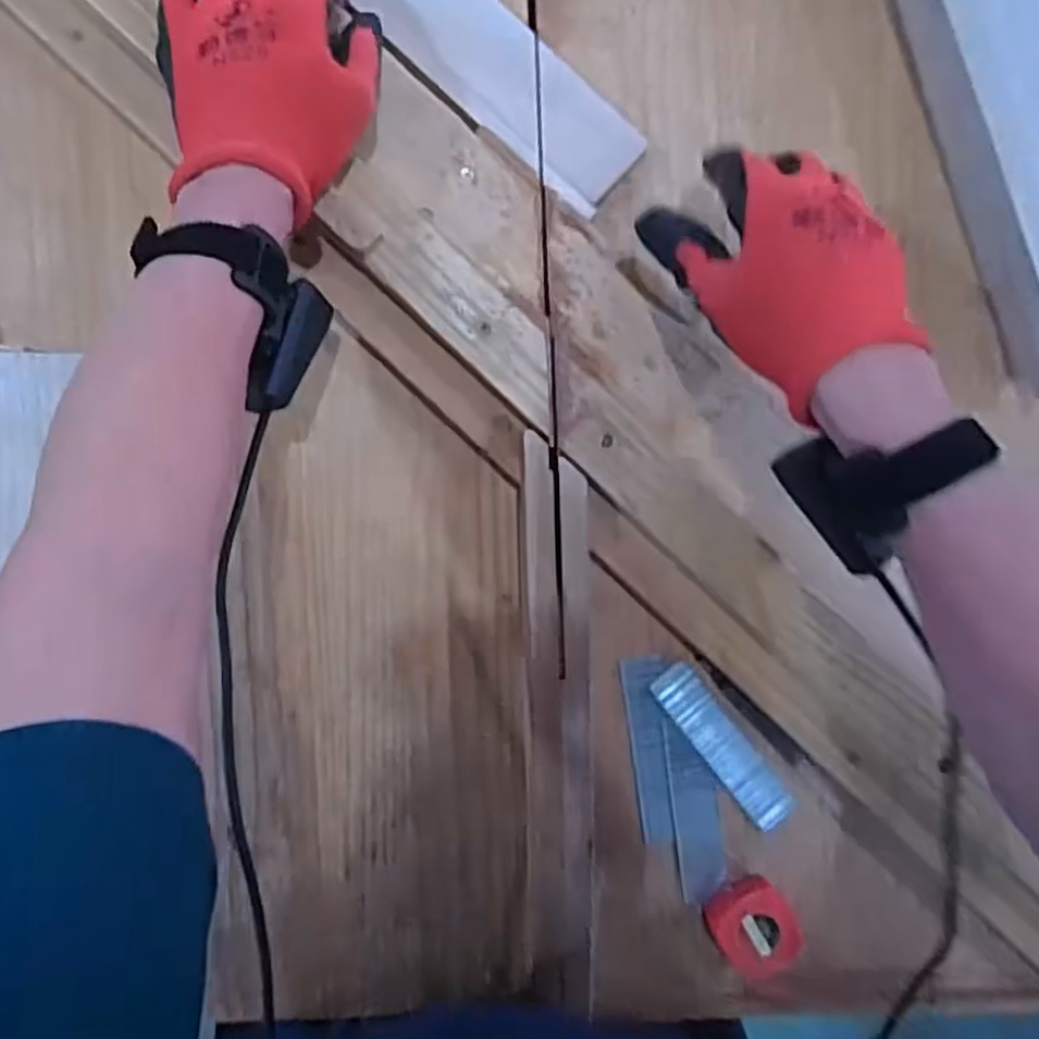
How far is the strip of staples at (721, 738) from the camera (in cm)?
46.3
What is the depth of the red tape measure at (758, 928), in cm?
45.2
